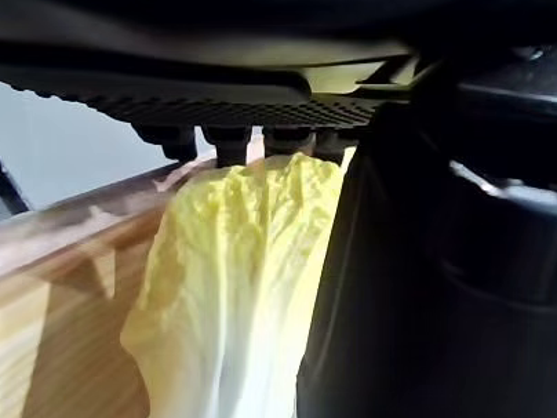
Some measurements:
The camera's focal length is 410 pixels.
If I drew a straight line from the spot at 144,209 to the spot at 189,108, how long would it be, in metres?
Around 0.076 m.

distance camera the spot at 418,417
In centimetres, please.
Around 5.0 cm.

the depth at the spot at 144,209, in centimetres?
Around 13.9 cm.

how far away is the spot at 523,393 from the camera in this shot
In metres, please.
Around 0.045 m.

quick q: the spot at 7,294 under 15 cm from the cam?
Yes.

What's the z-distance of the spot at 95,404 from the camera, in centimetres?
Around 12.6 cm.

